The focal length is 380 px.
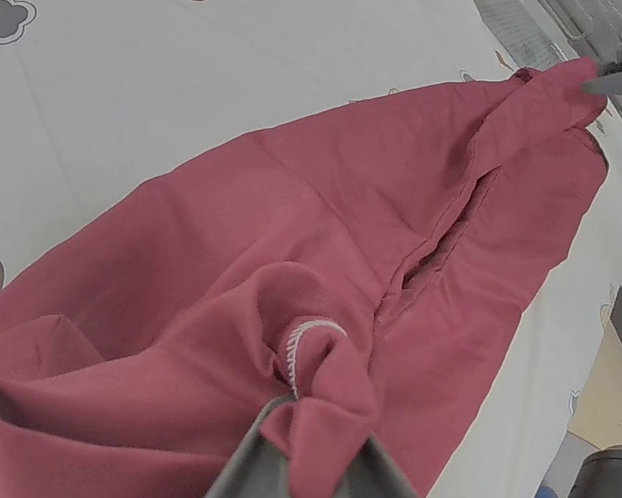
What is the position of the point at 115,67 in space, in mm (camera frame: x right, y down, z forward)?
(-125, -113, 210)

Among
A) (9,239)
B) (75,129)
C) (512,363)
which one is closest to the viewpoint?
(9,239)

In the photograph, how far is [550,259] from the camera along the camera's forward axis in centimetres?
31.5

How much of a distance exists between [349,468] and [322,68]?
29.3 centimetres

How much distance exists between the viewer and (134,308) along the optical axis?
16.3cm

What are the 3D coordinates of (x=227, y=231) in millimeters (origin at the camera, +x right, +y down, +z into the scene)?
(-42, -8, 193)

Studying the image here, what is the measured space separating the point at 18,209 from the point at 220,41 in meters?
0.181

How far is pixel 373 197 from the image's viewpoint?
0.248 meters

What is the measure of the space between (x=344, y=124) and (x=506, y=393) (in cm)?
24.5

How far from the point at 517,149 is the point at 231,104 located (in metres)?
0.261

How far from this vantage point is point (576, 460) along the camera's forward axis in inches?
19.51

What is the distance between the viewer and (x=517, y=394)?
28.9 cm

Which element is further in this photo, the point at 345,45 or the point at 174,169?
the point at 345,45

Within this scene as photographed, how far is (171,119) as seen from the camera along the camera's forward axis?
0.219 m

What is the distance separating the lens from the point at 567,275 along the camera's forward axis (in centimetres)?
37.9

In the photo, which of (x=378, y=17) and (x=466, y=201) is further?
(x=378, y=17)

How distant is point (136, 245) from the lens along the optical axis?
0.557 ft

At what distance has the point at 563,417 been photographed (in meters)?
0.319

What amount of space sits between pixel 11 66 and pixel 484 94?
0.376 meters

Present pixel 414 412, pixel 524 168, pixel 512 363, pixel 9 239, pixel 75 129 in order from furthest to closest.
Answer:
1. pixel 524 168
2. pixel 512 363
3. pixel 414 412
4. pixel 75 129
5. pixel 9 239

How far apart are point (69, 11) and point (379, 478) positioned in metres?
0.300

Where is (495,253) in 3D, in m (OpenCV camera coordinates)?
(0.146, 0.006, 0.289)

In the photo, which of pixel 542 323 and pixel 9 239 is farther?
pixel 542 323
